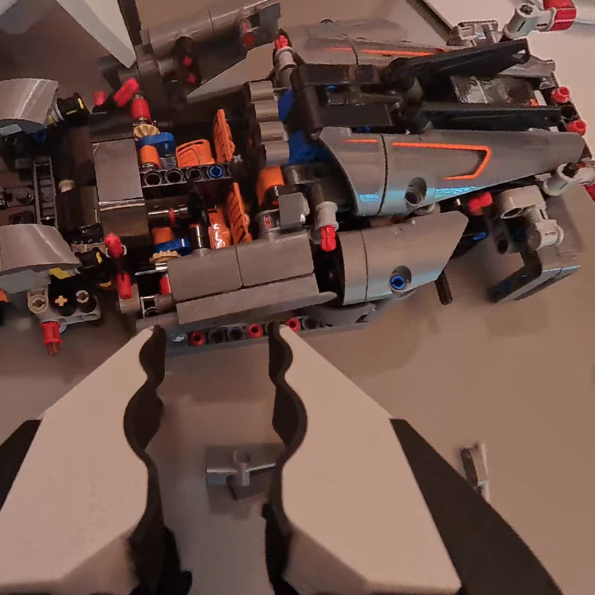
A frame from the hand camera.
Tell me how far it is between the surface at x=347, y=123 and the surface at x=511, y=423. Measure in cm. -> Roughly 13.9 cm in a straight line.
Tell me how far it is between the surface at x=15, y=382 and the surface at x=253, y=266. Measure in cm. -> Roughly 11.1 cm in a straight line.
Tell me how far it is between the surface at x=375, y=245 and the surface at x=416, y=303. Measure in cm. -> Roughly 6.2 cm in a straight line.
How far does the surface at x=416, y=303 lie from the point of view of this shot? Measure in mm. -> Roughly 211 mm.
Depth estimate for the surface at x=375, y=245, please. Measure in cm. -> That's 15.9 cm.
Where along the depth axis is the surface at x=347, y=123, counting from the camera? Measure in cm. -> Depth: 15.8 cm.
